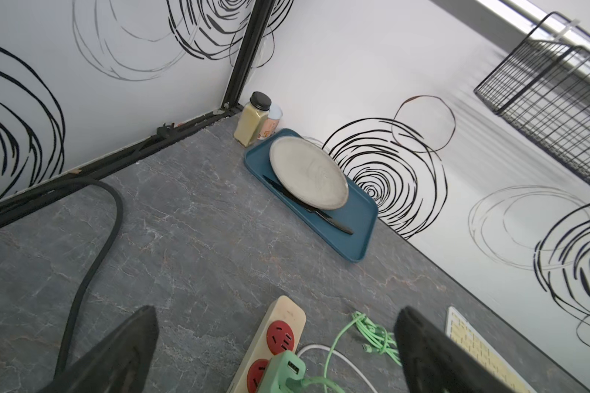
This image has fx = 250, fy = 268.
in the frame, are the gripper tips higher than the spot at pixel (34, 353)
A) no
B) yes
B)
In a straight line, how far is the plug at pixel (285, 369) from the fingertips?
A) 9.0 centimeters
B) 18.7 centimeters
B)
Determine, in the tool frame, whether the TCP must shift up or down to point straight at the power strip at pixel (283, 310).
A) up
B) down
B)
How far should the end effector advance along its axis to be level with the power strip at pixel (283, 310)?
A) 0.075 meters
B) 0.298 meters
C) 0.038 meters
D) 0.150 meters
D)
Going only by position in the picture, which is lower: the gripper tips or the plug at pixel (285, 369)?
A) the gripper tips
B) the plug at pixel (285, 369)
B)
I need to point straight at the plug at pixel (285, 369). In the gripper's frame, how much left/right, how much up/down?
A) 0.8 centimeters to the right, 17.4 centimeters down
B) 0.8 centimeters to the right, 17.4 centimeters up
A)
